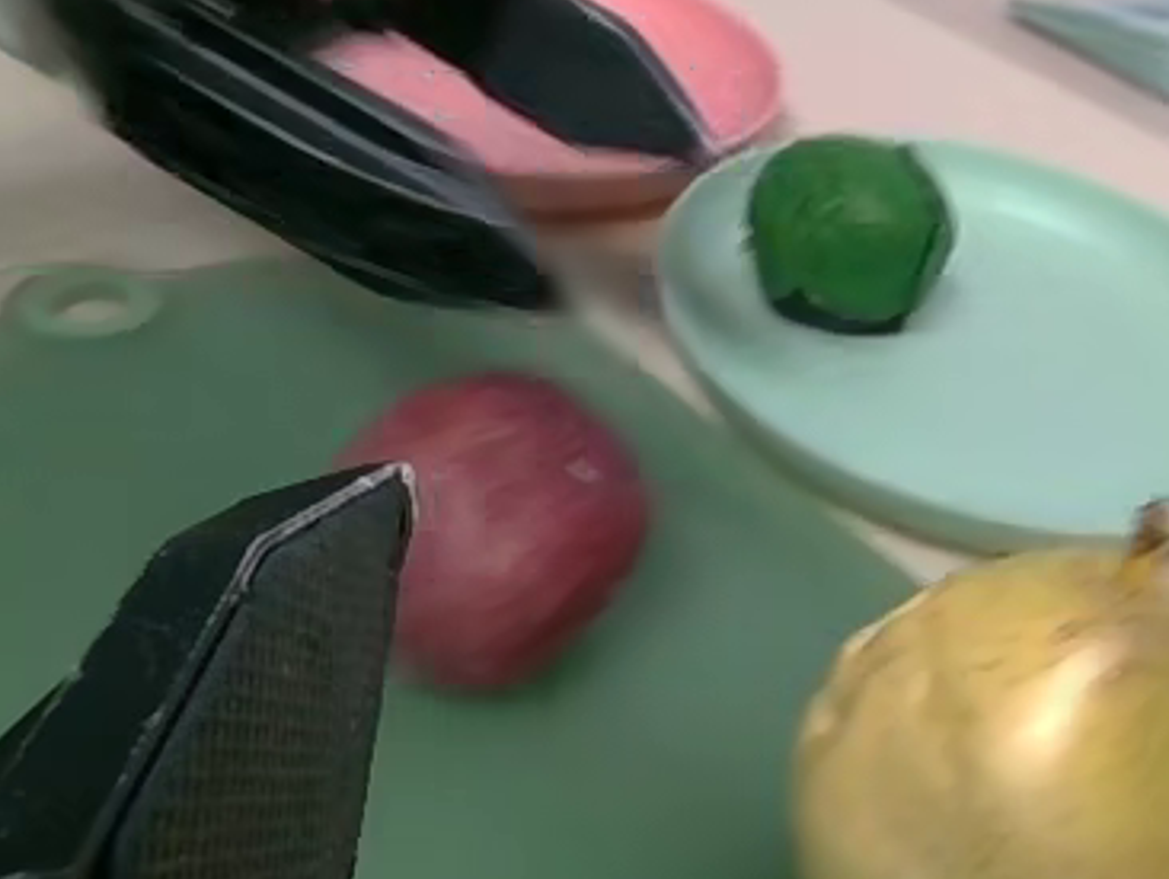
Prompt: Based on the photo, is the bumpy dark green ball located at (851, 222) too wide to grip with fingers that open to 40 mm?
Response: yes

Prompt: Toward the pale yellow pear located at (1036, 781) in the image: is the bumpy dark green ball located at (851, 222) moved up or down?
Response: down

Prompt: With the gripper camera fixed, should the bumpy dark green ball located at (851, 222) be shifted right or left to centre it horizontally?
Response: left

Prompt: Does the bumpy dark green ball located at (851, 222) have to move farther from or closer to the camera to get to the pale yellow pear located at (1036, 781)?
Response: closer

